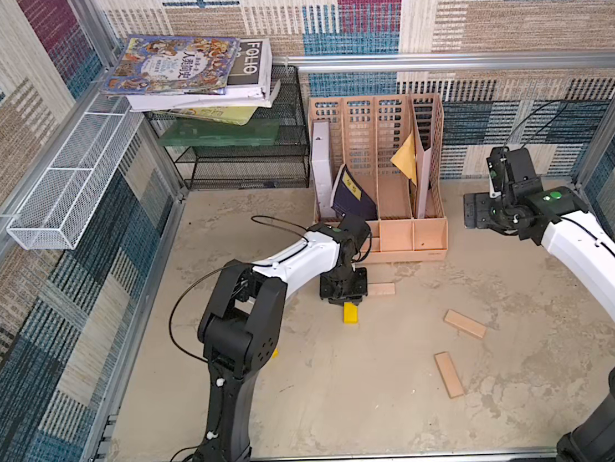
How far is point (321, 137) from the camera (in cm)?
103.9
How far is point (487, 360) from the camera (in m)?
0.903
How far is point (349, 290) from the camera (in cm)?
87.6
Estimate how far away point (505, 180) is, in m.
0.659
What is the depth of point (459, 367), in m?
0.887
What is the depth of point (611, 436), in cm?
57.6
